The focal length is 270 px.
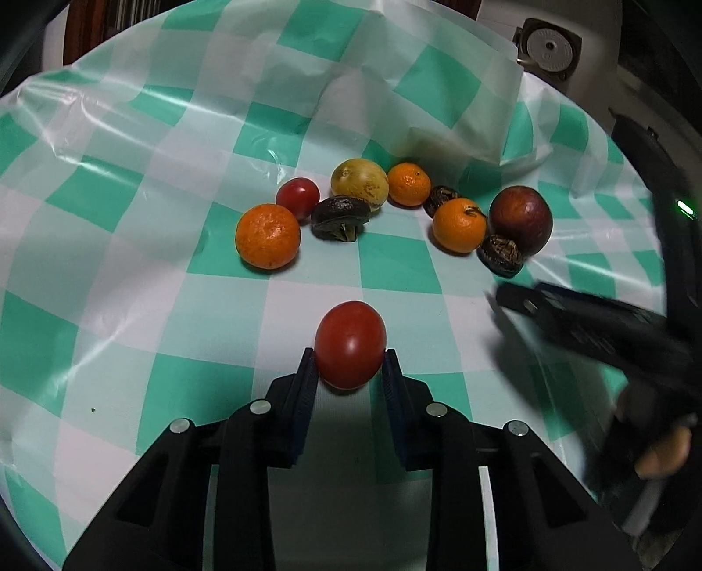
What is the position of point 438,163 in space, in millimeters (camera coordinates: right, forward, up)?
(81, 223, 120)

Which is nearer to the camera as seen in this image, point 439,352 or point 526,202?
point 439,352

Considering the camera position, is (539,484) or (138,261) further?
(138,261)

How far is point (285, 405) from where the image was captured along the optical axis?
0.253 feet

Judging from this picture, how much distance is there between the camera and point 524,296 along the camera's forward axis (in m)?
0.139

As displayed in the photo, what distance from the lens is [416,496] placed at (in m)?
0.094

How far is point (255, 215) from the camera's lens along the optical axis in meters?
0.141

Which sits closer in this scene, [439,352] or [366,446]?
[366,446]

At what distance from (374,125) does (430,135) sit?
0.050 m

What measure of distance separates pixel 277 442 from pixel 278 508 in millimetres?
53

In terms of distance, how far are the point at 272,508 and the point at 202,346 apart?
0.086 metres

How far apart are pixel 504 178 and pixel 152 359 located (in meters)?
0.348

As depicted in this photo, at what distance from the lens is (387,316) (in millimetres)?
157

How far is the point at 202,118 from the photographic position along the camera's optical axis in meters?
0.164

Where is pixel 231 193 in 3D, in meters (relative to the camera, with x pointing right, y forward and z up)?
(-0.087, 0.172, 0.071)

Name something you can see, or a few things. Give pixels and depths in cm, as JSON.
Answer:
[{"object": "yellow-green round fruit", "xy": [360, 182], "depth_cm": 18.7}, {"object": "dark shrivelled fruit", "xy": [340, 218], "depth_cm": 16.9}, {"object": "red tomato", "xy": [350, 344], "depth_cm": 10.4}, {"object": "small tomato", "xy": [297, 196], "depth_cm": 17.1}, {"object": "orange", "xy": [268, 235], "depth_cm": 14.1}]

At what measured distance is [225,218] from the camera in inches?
6.72

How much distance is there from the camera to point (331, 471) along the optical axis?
3.84 inches
